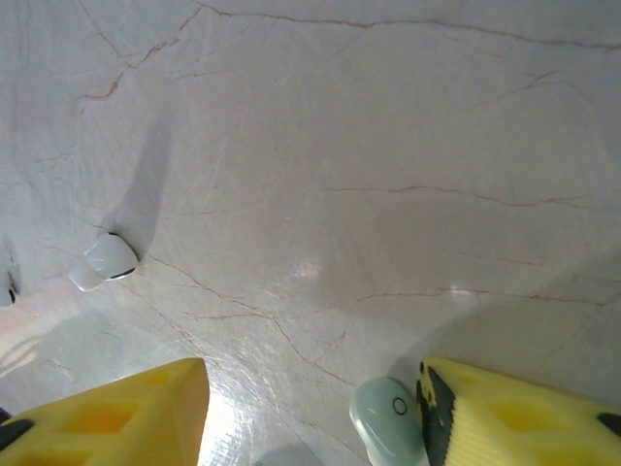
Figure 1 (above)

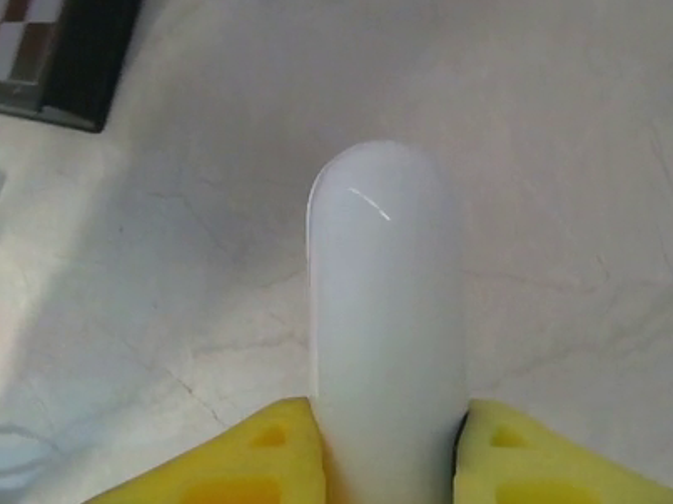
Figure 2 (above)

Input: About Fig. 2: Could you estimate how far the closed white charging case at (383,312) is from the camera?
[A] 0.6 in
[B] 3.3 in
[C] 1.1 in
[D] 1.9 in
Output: [B] 3.3 in
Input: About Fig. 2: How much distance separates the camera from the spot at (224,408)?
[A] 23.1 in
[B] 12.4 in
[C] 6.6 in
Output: [B] 12.4 in
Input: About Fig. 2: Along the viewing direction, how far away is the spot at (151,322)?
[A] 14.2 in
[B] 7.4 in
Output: [A] 14.2 in
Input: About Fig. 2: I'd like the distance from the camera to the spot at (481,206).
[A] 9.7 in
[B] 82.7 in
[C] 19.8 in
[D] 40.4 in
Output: [A] 9.7 in
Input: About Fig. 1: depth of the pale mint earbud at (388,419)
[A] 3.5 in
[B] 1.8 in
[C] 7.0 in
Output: [A] 3.5 in
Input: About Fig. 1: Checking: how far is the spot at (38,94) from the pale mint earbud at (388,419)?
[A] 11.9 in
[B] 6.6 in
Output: [B] 6.6 in
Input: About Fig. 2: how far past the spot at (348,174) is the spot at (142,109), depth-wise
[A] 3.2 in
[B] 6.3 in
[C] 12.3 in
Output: [C] 12.3 in
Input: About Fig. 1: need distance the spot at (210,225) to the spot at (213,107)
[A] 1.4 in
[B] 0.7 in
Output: [A] 1.4 in
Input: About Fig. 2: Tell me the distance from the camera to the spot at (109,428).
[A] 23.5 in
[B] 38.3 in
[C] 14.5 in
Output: [C] 14.5 in
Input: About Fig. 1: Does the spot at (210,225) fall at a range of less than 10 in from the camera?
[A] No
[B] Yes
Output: [B] Yes
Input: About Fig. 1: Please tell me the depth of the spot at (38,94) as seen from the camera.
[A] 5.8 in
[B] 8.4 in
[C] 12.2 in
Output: [A] 5.8 in
